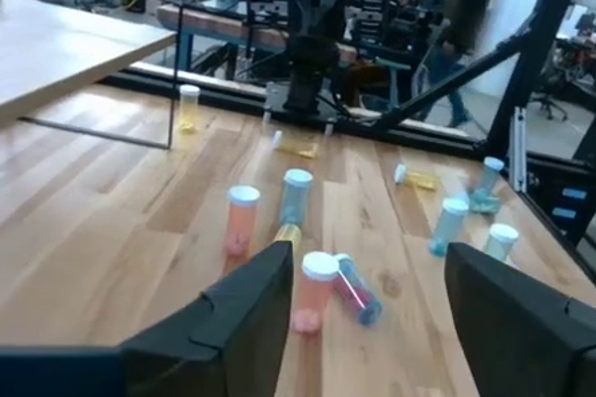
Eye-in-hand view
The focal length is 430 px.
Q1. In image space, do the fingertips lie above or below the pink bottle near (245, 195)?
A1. Below

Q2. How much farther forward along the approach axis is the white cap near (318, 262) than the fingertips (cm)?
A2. ~17.3cm

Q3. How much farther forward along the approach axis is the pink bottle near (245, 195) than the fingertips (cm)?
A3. ~24.5cm

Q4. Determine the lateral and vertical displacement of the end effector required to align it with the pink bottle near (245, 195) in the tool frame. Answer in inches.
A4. Left 3.5in, down 3.0in

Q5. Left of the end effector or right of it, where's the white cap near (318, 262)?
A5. Left

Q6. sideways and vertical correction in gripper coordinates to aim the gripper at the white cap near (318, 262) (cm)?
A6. Left 2.5cm, down 9.9cm

